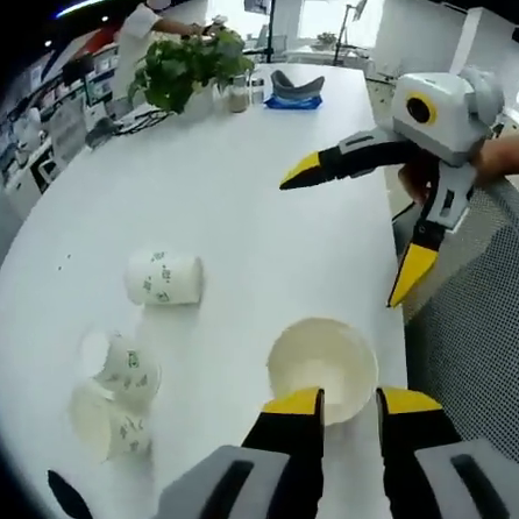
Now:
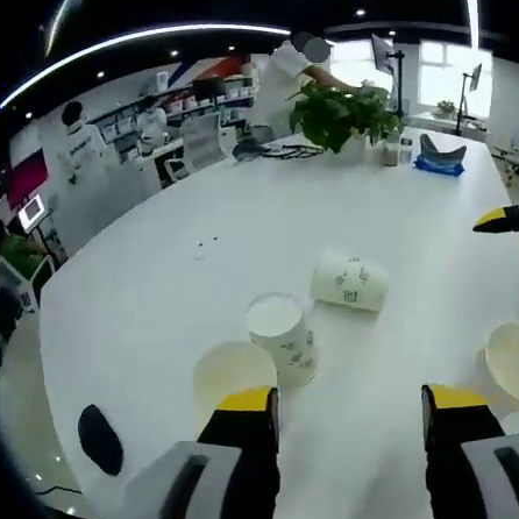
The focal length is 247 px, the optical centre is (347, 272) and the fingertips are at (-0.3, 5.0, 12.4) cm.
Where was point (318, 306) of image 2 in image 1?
[147, 310]
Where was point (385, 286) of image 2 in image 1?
[195, 275]
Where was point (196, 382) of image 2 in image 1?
[71, 432]
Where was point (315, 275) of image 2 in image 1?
[127, 283]
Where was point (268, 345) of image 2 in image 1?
[99, 381]
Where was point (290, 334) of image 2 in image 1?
[107, 369]
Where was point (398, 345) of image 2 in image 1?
[224, 334]
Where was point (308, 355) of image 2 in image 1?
[140, 374]
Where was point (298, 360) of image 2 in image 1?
[130, 384]
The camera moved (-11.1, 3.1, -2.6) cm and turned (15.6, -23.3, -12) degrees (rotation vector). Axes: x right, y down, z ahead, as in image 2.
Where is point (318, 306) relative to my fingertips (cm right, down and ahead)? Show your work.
Match in image 1: (147, 310)
Lens distortion: too large to triangulate
Depth ≈ 32.2 cm
Right of the camera = (x - centre x) · depth / focal length = (318 - 347) · 32.2 / 247 = -3.8 cm
Down from the camera = (y - centre y) · depth / focal length = (306 - 272) · 32.2 / 247 = 4.4 cm
Offset = (right, down, depth) - fingertips = (-3.8, 4.4, 32.2) - (-0.3, 5.0, 12.4) = (-3.5, -0.6, 19.8) cm
Is that point where the fingertips would close? no
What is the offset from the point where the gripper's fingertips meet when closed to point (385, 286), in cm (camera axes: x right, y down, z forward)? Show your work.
Match in image 1: (195, 275)
Lens distortion: too large to triangulate
Depth ≈ 28.8 cm
Right of the camera = (x - centre x) · depth / focal length = (385 - 347) · 28.8 / 247 = 4.4 cm
Down from the camera = (y - centre y) · depth / focal length = (286 - 272) · 28.8 / 247 = 1.6 cm
Offset = (right, down, depth) - fingertips = (4.4, 1.6, 28.8) - (-0.3, 5.0, 12.4) = (4.7, -3.4, 16.4) cm
Is that point where the fingertips would close? no
